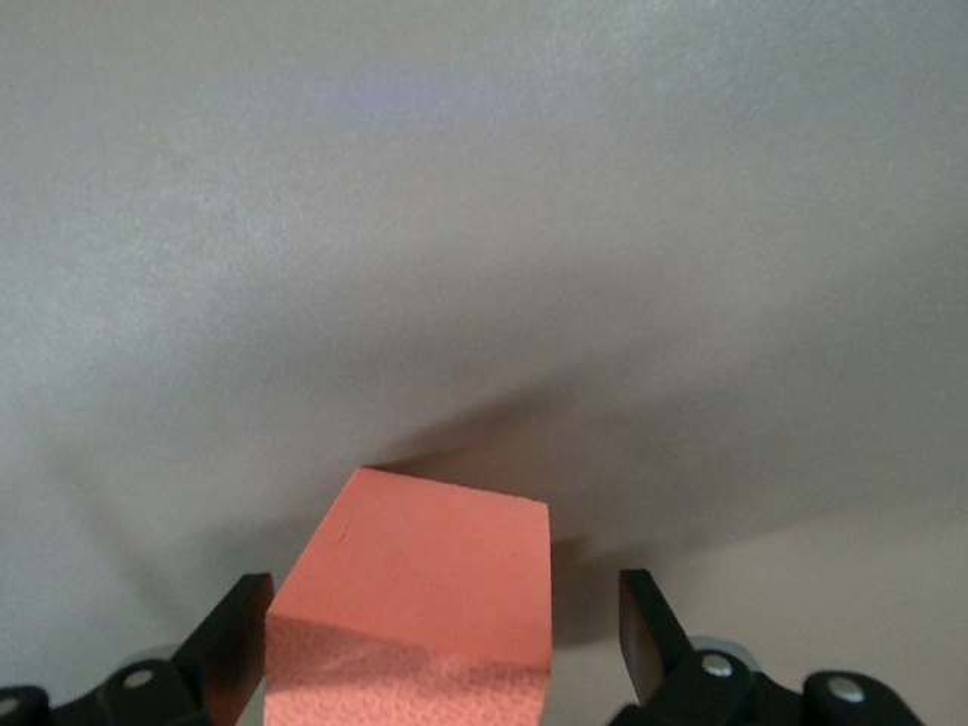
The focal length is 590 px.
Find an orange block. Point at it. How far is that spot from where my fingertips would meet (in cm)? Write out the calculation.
Where the fingertips would meet: at (449, 578), depth ≈ 16.4 cm
Orange block: at (409, 619), depth ≈ 11.9 cm
Forward = object depth − fingertip depth = 11.9 − 16.4 = -4.5 cm
Right of the fingertips ≈ -0.5 cm
Down from the fingertips ≈ -0.8 cm
Straight-line distance = √(forward² + right² + down²) = √((-4.5)² + (-0.5)² + (-0.8)²) = 4.6 cm
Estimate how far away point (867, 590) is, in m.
0.17
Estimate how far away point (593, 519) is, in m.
0.17
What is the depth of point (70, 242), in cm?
15.9
